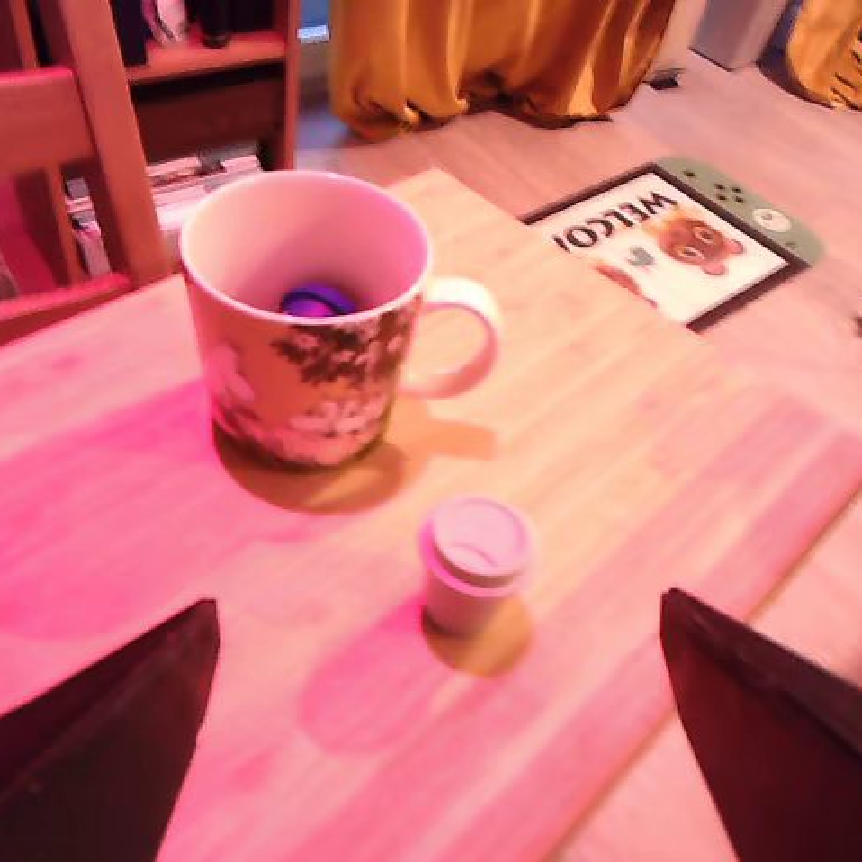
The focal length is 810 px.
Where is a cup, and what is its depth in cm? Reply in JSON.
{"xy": [305, 323], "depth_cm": 23.7}
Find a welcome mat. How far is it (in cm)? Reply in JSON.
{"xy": [666, 225], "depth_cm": 174.9}
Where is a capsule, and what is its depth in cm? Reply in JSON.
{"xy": [474, 564], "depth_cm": 23.4}
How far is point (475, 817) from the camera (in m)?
0.227
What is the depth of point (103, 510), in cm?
28.0
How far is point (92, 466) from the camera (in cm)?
29.1
